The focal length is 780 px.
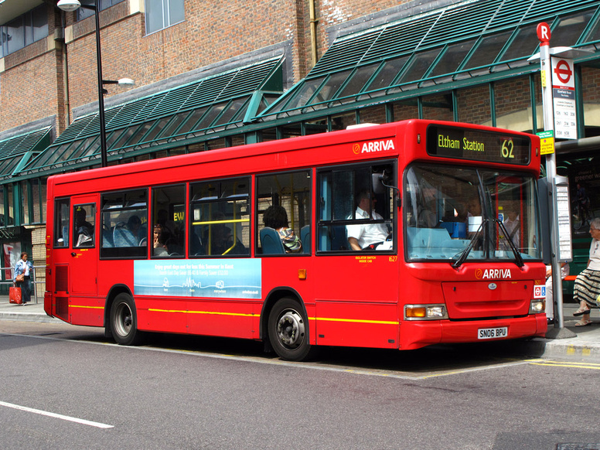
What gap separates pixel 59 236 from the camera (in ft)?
47.7

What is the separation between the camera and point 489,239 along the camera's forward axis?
9046 mm

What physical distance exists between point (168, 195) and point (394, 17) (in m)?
9.12

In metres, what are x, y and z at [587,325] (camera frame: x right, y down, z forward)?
(4.28, 1.49, 11.60)

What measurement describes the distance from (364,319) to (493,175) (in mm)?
2344

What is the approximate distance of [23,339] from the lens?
579 inches

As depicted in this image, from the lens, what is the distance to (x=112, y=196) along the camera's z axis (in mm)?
13231

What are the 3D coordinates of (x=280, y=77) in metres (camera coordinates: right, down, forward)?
(-0.54, -4.02, 21.27)

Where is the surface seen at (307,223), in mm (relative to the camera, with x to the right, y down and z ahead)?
(92, -14, 9711)

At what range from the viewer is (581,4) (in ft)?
46.3

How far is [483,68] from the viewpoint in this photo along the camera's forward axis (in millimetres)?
14377

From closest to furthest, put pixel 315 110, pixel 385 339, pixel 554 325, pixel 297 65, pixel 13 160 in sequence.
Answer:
pixel 385 339 < pixel 554 325 < pixel 315 110 < pixel 297 65 < pixel 13 160

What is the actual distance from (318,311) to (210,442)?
385 cm

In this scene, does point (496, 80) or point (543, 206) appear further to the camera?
point (496, 80)

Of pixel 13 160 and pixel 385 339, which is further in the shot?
pixel 13 160

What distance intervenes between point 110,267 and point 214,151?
3.23m

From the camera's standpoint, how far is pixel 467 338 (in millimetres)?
8719

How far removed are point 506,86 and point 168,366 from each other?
8.11 meters

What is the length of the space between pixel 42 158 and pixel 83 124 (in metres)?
1.91

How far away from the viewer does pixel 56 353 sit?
12171 millimetres

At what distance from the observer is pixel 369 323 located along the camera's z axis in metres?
8.95

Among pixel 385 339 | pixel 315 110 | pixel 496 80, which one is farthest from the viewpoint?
pixel 315 110

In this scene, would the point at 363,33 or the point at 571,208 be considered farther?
the point at 363,33
